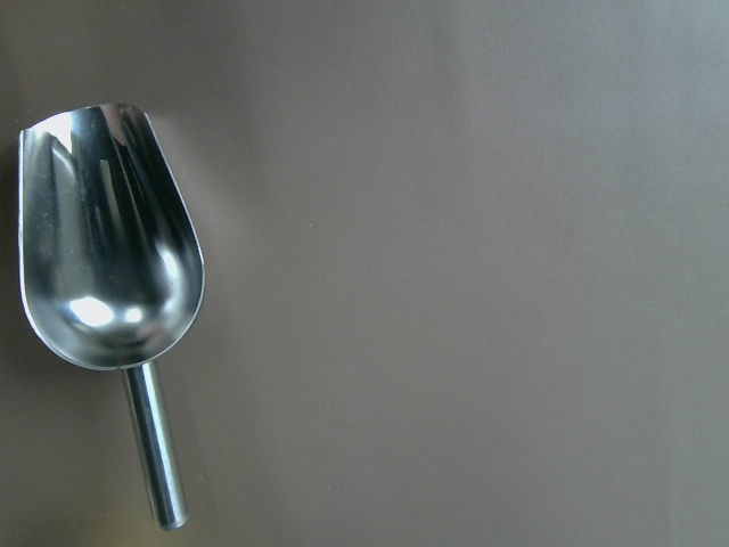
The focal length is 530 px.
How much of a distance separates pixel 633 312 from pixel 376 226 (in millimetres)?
187

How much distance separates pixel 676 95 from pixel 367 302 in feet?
0.780

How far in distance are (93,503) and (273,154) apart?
0.258 metres

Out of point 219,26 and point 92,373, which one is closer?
point 219,26

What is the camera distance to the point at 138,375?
288 millimetres

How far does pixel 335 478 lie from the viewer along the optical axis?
361mm

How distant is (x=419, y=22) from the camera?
314mm

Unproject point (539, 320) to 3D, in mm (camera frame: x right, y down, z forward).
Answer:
(117, 33, 354)

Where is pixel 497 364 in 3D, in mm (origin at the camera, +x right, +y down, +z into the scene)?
(89, 62, 357)

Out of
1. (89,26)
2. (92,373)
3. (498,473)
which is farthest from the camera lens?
(498,473)

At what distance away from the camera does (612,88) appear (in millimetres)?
331

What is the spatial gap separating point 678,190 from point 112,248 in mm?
358

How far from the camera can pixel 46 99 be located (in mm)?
303

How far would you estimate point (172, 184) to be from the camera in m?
0.289

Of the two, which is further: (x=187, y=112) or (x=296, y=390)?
(x=296, y=390)

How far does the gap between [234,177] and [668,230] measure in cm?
28.5

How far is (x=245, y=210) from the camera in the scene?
324mm

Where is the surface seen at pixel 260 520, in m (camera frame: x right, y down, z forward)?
(-0.072, 0.170, 0.361)

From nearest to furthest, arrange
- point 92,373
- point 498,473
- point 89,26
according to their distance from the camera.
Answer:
point 89,26 → point 92,373 → point 498,473

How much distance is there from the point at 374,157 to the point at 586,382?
212mm

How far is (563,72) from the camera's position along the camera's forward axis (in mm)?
327

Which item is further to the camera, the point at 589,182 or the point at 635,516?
the point at 635,516

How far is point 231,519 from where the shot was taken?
0.359 meters
